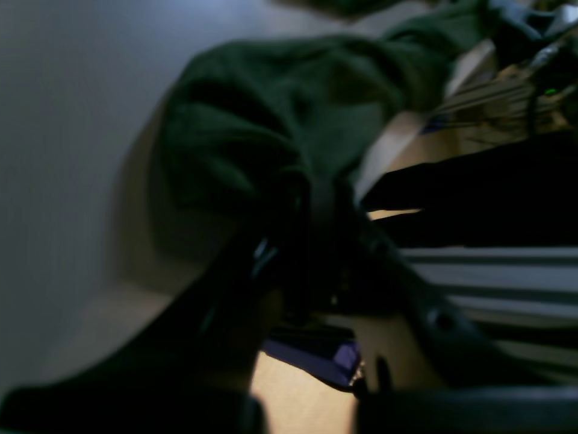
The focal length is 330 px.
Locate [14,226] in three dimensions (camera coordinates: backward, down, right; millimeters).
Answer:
(-94, 3, -74)

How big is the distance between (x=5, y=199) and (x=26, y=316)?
0.03 metres

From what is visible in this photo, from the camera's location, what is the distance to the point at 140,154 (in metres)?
0.12

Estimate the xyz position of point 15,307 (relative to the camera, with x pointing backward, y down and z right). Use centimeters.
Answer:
(-9.4, 2.5, -7.4)

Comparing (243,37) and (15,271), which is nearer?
(15,271)

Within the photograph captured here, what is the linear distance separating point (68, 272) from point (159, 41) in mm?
85

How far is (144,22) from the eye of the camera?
0.395 feet

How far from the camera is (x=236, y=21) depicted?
0.15 metres

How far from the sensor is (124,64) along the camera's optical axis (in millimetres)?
115

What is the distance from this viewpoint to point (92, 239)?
4.22 inches

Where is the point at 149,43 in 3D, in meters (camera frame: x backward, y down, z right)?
(-0.121, -0.062, -0.049)

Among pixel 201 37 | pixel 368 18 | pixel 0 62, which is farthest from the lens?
pixel 368 18

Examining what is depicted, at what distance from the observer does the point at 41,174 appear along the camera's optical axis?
0.10 metres

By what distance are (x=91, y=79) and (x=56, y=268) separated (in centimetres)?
5.9

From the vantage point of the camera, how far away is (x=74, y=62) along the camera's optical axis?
105mm

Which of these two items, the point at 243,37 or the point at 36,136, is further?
the point at 243,37

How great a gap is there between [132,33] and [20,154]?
55 millimetres

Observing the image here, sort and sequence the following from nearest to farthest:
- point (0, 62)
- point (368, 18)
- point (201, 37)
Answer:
point (0, 62)
point (201, 37)
point (368, 18)

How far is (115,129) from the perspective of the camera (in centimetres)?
11.3

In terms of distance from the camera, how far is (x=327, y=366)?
28.6 centimetres

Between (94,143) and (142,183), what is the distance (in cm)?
1.9

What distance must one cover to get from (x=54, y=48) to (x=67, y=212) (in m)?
0.05

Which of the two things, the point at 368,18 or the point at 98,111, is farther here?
the point at 368,18
